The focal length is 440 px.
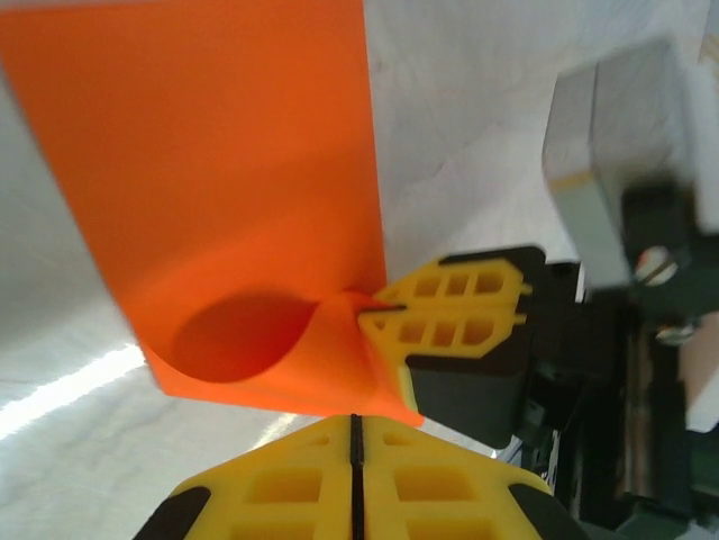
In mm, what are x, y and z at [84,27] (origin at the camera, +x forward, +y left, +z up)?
(92, 57, 52)

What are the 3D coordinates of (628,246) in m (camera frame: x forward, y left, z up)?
(0.081, -0.051, 0.005)

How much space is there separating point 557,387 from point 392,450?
77mm

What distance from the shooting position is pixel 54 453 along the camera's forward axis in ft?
0.36

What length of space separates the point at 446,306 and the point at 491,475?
92 mm

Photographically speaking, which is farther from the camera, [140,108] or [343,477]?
[140,108]

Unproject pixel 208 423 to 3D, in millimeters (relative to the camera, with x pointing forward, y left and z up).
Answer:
(140, 46, -48)

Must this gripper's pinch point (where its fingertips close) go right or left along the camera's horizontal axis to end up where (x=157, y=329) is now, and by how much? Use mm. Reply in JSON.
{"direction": "left", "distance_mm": 54}

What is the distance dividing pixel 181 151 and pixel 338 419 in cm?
7.7

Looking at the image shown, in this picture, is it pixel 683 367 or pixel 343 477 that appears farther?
pixel 683 367

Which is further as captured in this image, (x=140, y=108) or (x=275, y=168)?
(x=275, y=168)

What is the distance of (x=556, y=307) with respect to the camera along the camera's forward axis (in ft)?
0.44

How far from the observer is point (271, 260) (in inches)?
5.56

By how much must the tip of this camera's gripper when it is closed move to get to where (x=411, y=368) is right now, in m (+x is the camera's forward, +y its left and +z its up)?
(0.049, -0.018, 0.004)

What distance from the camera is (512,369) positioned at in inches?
4.88

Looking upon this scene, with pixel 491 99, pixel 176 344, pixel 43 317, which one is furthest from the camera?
pixel 491 99

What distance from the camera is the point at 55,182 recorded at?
96 mm

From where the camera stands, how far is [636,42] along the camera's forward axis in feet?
1.05

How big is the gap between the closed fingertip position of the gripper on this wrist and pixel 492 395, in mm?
58

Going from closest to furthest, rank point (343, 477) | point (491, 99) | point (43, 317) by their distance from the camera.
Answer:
point (343, 477)
point (43, 317)
point (491, 99)

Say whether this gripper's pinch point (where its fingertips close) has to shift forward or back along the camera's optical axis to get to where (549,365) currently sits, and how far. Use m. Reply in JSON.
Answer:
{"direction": "forward", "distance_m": 0.028}

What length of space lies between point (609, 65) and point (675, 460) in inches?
3.55

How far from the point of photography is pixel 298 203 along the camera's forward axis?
143 mm

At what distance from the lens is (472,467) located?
6.7 centimetres

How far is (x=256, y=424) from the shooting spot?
0.15 metres

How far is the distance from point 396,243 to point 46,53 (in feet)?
0.42

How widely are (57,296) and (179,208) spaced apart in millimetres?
35
